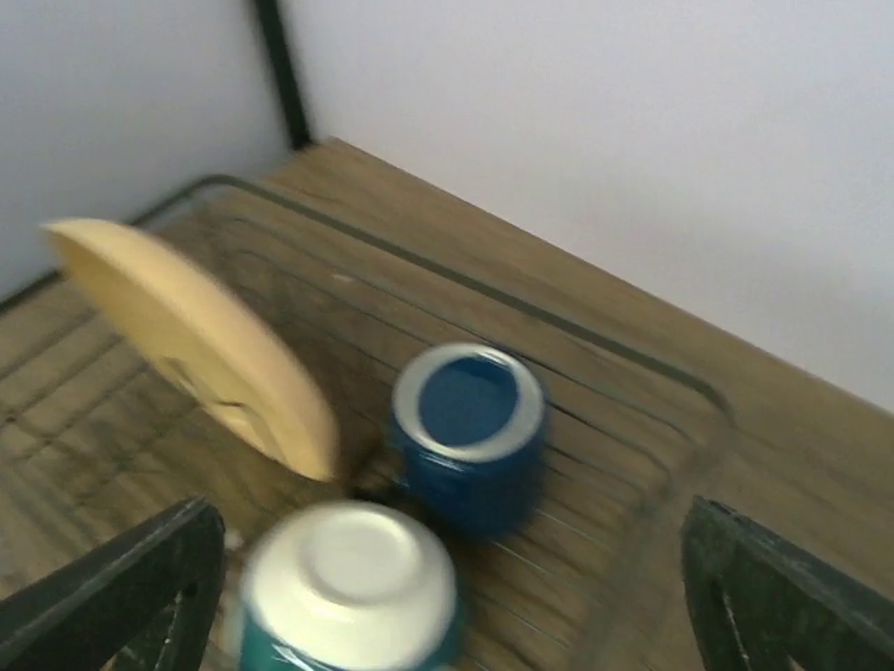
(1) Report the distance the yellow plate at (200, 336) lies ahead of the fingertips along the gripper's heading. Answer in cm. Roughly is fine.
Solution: 14
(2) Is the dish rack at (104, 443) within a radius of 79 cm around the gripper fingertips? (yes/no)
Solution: yes
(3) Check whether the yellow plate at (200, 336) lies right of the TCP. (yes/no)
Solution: no
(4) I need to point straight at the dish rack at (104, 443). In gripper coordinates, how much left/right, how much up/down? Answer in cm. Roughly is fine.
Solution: left by 26 and down by 17
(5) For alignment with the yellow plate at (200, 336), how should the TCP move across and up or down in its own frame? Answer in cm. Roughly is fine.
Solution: left by 11 and down by 3
